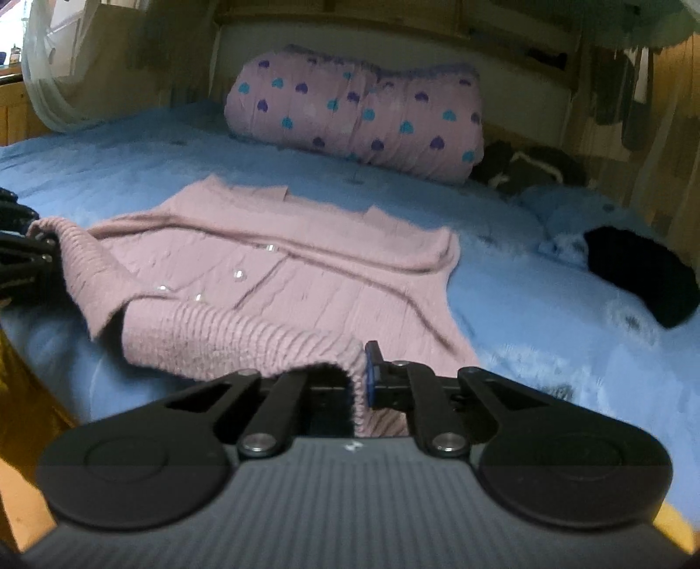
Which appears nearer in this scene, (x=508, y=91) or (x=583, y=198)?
(x=583, y=198)

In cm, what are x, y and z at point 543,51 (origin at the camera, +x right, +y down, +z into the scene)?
(82.1, -96.2, 100.0)

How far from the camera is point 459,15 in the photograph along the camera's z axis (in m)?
1.081

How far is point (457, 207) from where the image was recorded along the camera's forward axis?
755mm

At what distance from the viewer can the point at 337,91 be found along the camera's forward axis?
35.81 inches

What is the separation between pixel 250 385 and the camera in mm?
82

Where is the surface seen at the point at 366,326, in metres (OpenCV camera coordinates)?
(0.009, 0.046, 0.271)

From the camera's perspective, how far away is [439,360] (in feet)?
0.804

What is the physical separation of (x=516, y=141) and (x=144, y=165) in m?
1.513

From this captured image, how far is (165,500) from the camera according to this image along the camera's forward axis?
35 mm

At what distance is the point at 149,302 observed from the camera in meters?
0.132

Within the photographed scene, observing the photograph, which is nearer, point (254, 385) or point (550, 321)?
point (254, 385)

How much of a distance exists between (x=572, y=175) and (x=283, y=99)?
1.142 m

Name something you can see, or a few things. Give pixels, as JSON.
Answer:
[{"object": "black garment", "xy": [643, 276]}]

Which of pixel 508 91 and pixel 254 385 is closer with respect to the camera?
pixel 254 385

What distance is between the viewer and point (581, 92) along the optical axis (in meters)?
1.074

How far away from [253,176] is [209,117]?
1087mm

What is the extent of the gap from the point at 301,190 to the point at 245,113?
570 mm
